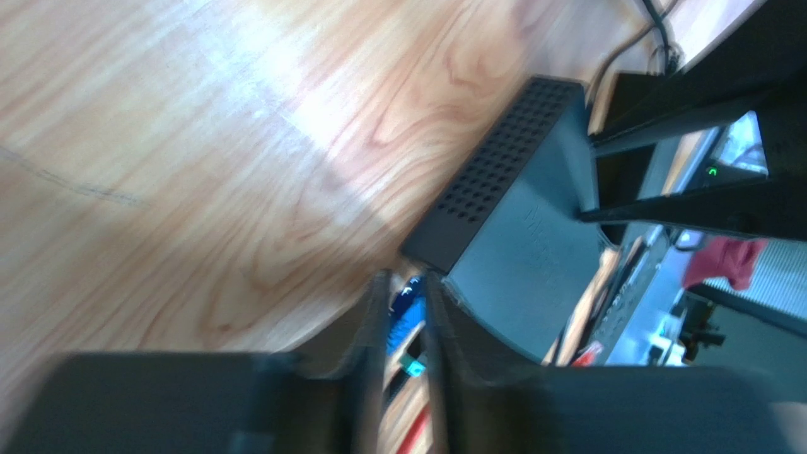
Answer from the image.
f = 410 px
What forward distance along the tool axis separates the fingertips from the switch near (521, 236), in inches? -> 1
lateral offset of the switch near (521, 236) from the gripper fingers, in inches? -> 2 to the right
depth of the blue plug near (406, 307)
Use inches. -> 6
